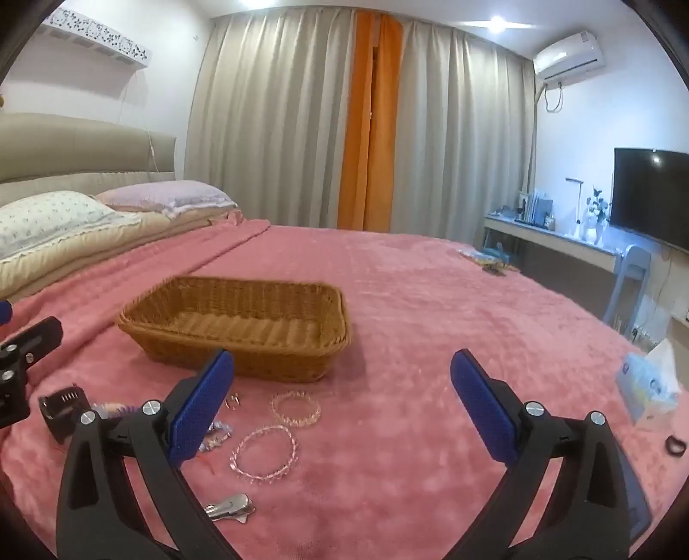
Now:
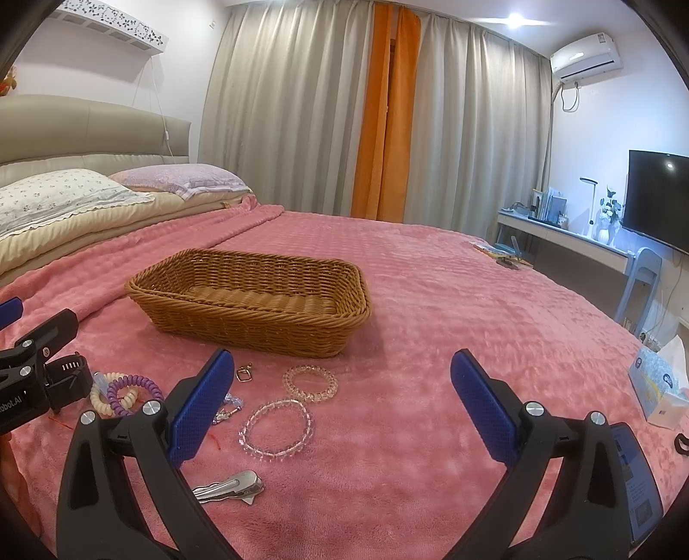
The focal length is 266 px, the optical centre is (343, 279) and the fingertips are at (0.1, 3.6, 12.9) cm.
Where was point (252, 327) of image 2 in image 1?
[239, 355]
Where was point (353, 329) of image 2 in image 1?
[335, 355]
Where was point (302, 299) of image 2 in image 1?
[287, 323]
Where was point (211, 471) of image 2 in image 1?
[207, 494]
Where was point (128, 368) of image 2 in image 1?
[124, 397]
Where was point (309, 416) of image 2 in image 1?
[295, 441]
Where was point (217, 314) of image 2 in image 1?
[204, 345]
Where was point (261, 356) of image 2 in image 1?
[249, 383]
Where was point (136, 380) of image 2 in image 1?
[132, 410]
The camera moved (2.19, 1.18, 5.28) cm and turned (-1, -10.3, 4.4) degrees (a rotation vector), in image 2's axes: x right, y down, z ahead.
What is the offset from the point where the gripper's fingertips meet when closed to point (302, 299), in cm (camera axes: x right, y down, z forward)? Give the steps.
Same point in image 1: (287, 323)
Lens distortion: too large to triangulate
Depth ~ 38.3 cm
Right of the camera = (x - centre x) * depth / focal length = (302 - 343) * 38.3 / 266 = -5.9 cm
Down from the camera = (y - centre y) * depth / focal length = (299 - 279) * 38.3 / 266 = 2.9 cm
From the fingertips = (right, down, depth) - fingertips = (-5.9, 2.9, 38.3) - (0.1, 3.6, 12.9) = (-6.0, -0.7, 25.4) cm
Would the fingertips close on that exact spot? no
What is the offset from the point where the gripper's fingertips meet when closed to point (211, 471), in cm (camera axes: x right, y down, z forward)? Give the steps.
Same point in image 1: (207, 494)
Lens distortion: too large to triangulate
Depth ~ 12.6 cm
Right of the camera ~ -8.8 cm
Down from the camera ~ 12.8 cm
From the fingertips = (right, down, depth) - fingertips = (-8.8, 12.8, 12.6) - (0.1, 3.6, 12.9) = (-8.9, 9.2, -0.3) cm
Would the fingertips close on that exact spot? no
